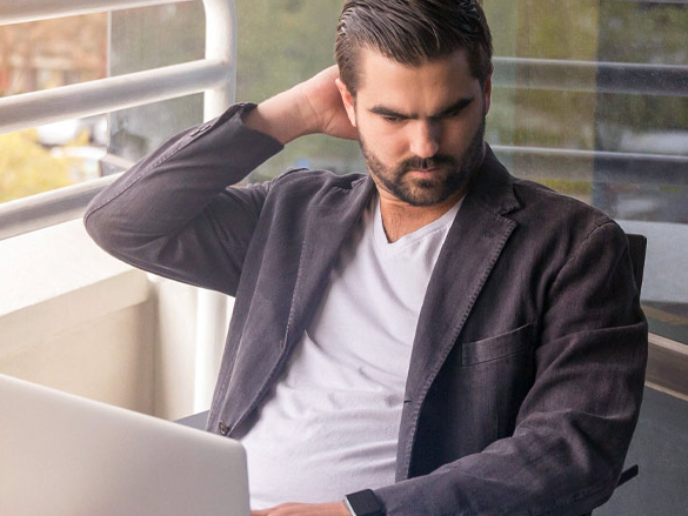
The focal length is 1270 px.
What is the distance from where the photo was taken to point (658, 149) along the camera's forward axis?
2.34m

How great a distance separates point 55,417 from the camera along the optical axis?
1589 millimetres

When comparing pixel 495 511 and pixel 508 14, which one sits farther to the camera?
pixel 508 14

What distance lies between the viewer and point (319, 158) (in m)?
3.52

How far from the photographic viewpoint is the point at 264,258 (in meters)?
2.11

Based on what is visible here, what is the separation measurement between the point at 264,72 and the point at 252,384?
160 cm

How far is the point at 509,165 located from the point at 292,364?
1.01 m

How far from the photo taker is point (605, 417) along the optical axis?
5.63 feet

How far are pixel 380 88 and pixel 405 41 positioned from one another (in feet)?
0.27

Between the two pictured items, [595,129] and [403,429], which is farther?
[595,129]

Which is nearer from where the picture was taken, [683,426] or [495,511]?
[495,511]

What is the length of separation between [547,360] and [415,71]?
464mm

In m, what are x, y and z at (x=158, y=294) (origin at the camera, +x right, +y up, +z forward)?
(-0.45, -0.09, 3.21)

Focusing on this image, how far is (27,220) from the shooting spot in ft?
7.98

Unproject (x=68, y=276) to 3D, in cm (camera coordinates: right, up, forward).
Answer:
(-61, -4, 299)

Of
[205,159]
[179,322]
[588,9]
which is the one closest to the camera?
[205,159]

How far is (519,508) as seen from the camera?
1.64 metres

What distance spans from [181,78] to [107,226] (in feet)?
1.99

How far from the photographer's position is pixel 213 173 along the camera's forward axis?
2.12m

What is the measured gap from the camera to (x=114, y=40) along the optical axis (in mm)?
3654

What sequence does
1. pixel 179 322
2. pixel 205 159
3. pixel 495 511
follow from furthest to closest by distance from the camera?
pixel 179 322
pixel 205 159
pixel 495 511

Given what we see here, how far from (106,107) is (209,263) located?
0.51 metres

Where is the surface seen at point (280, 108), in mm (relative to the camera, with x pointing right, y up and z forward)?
(-102, 247, 2154)
